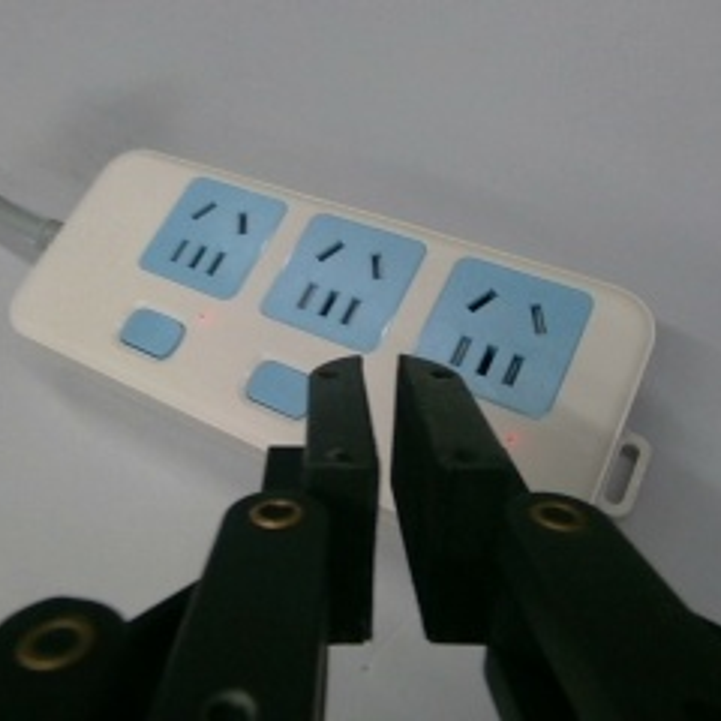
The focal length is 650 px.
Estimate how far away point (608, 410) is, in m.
0.141
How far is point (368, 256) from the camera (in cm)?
16.8
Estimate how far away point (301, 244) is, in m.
0.175
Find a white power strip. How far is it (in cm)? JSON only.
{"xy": [211, 280], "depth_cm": 17.6}
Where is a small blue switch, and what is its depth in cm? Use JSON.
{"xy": [151, 328], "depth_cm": 17.4}
